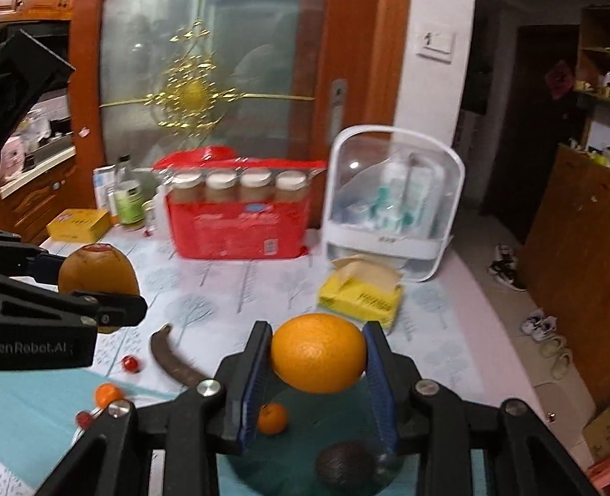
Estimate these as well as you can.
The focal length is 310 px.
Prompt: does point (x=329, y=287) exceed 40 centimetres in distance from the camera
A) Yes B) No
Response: A)

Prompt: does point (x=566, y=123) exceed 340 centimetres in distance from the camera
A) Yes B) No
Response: B)

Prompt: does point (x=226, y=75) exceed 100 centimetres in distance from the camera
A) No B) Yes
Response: A)

